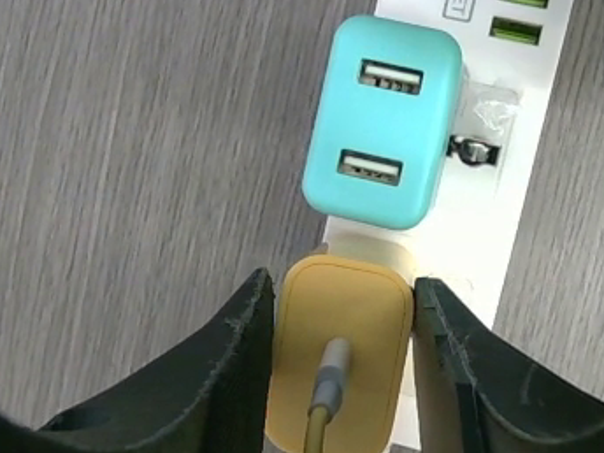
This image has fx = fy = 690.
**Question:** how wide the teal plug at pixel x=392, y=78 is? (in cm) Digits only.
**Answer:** 2.6

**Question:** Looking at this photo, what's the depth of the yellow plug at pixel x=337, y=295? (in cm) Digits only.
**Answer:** 13.9

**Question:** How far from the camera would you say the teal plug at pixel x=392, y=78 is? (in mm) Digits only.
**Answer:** 134

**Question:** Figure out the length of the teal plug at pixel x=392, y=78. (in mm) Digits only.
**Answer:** 39

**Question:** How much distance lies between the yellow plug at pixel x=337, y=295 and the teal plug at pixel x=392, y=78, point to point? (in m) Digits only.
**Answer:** 0.045

